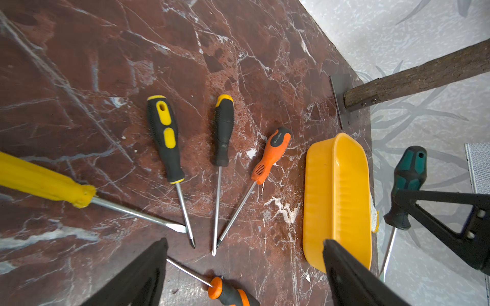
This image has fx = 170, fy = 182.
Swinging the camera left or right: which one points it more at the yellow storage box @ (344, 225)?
right
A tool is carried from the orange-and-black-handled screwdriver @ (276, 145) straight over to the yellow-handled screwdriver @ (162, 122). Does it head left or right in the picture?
left
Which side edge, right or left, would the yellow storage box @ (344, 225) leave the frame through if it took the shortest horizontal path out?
right
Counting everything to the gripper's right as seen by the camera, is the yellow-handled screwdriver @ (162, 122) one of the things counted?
no
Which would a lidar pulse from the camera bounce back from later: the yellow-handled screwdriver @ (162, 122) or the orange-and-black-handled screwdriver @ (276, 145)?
the orange-and-black-handled screwdriver
